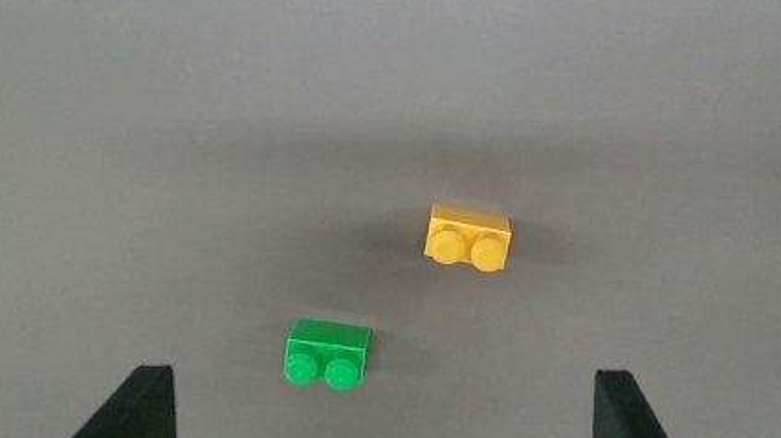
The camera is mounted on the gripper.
- In the picture, if the green two-stud brick at 327,350 slid a little to the right, would the sideways gap between the green two-stud brick at 327,350 and the yellow block at 461,235 widen?
- No.
- Which direction, left or right, must x grow across the image so that the yellow block at 461,235 gets a smaller x than the green two-stud brick at 327,350?
- Left.
- With a dark bar growing down from the image's top, would the yellow block at 461,235 stay uncovered longer than the green two-stud brick at 327,350?
- No.
